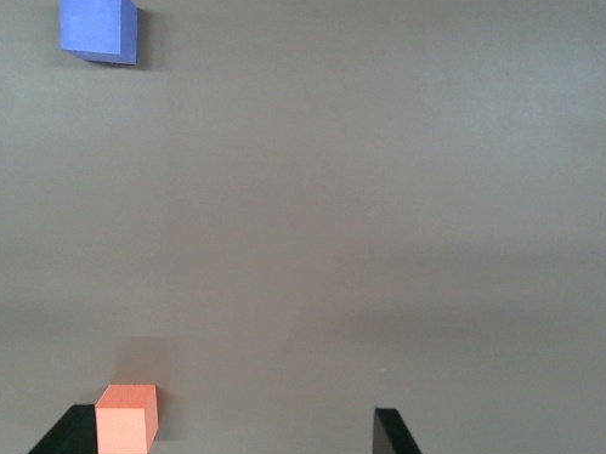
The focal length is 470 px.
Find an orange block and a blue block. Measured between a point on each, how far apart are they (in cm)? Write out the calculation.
Orange block: at (125, 410), depth ≈ 54.6 cm
Blue block: at (98, 16), depth ≈ 45.5 cm
Difference across the image ≈ 41.7 cm
Depth difference = 54.6 − 45.5 = 9.1 cm
Distance = √(difference across the image² + depth difference²) = √(41.7² + 9.1²) = 42.7 cm
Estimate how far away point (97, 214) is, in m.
0.555
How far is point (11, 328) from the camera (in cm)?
58.1
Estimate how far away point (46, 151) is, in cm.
53.8
